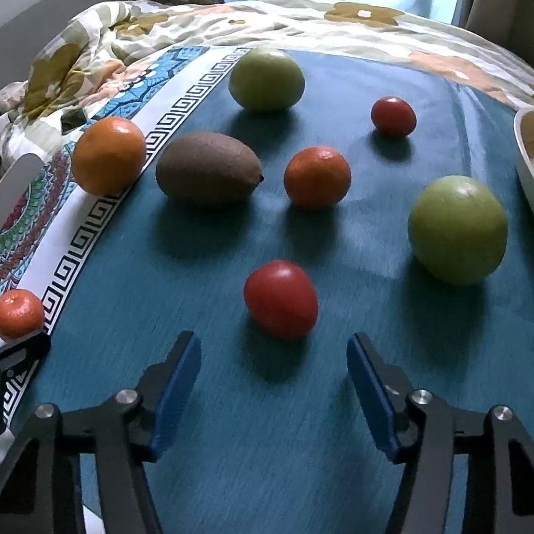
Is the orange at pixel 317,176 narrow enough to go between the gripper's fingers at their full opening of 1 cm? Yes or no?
no

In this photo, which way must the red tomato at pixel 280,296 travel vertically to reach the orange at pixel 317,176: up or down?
up

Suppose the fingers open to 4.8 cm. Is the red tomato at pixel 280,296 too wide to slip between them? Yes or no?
no

